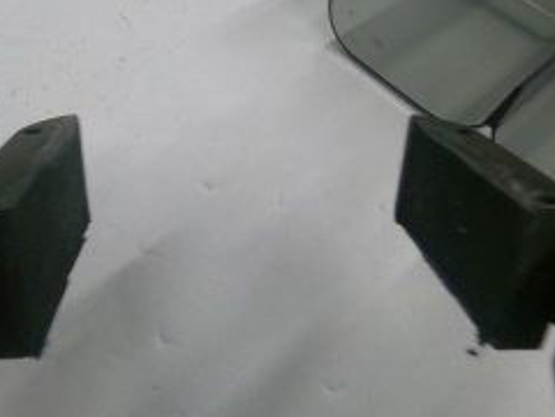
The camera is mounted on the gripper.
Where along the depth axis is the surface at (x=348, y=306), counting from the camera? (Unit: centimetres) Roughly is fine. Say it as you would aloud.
twelve centimetres
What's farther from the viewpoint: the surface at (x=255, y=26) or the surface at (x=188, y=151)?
the surface at (x=255, y=26)
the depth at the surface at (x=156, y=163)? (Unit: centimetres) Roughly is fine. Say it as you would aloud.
thirteen centimetres
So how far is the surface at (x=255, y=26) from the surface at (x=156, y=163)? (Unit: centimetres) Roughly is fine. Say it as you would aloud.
six centimetres
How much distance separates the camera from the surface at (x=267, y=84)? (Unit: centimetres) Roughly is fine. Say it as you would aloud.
fifteen centimetres
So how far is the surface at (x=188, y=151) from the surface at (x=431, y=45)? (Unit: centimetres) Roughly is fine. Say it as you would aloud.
seven centimetres
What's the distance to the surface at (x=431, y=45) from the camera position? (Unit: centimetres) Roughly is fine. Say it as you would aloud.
fourteen centimetres
